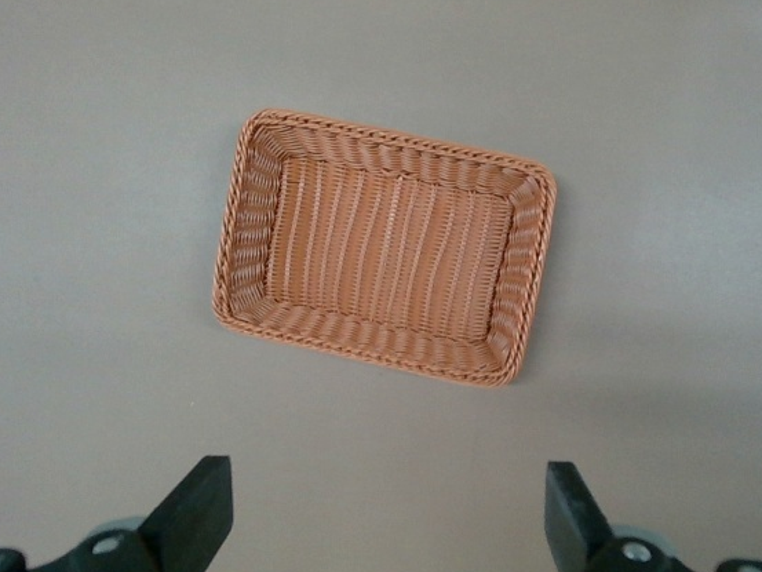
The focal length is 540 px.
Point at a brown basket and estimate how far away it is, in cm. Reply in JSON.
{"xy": [381, 247], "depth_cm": 62.8}
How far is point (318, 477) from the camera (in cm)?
64.9
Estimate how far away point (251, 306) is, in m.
0.613
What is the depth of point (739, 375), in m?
0.618
